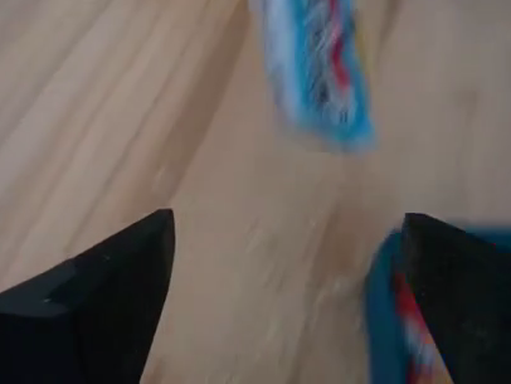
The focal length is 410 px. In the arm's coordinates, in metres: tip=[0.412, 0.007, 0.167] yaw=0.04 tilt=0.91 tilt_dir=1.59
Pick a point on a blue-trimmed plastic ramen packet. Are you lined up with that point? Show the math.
Blue-trimmed plastic ramen packet: at (306, 6)
Going straight down, the gripper lands at: (266, 339)
Error right in the picture: about 0.010 m
Error up in the picture: about 0.103 m
Picture right, in the arm's axes = (cos(yaw), sin(yaw)) = (cos(0.04), sin(0.04)) = (0.999, 0.040)
Picture up, in the arm's axes = (-sin(yaw), cos(yaw)) = (-0.040, 0.999)
Move = error right * picture right + error up * picture up = 0.010 * (0.999, 0.040) + 0.103 * (-0.040, 0.999) = (0.006, 0.103) m
Goal = tip + move = (0.412, 0.007) + (0.006, 0.103) = (0.418, 0.110) m
Length of the move = sqrt(0.006^2 + 0.103^2) = 0.103 m
Lined up (within 0.02 m)? 0.103 >= 0.02, so no
